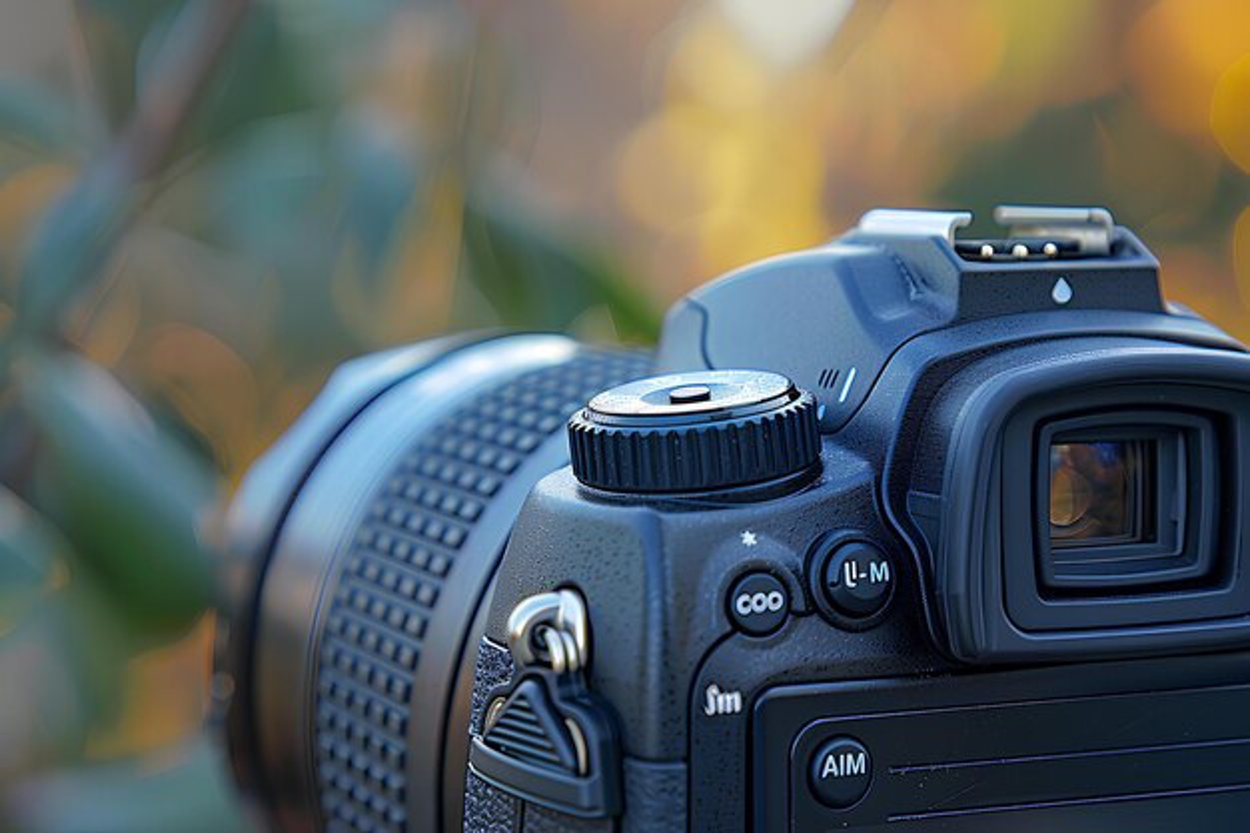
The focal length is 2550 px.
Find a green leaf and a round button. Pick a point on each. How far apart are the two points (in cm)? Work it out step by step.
Green leaf: pixel (122, 492), depth: about 45.9 cm
Round button: pixel (859, 580), depth: about 23.7 cm
Gap in the image plane: about 11.2 cm
Depth gap = 45.9 - 23.7 = 22.2 cm
Straight-line distance = sqrt(gap in the image plane^2 + depth gap^2) = sqrt(11.2^2 + 22.2^2) = 24.9 cm
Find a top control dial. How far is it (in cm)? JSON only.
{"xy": [695, 432], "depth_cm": 24.0}
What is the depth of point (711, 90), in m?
0.600
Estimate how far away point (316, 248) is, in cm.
50.6
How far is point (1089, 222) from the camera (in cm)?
26.2
